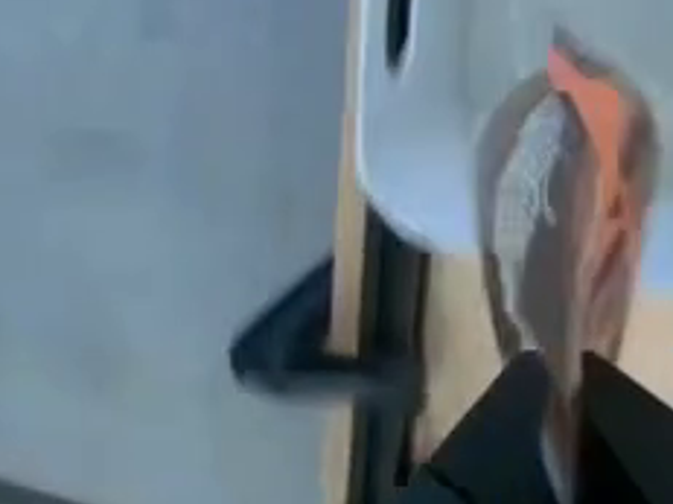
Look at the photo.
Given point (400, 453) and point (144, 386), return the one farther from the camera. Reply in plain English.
I think point (144, 386).
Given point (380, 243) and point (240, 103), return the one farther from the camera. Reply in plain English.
I think point (240, 103).
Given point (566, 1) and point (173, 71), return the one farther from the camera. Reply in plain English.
I think point (173, 71).
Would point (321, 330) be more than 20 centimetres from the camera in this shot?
yes
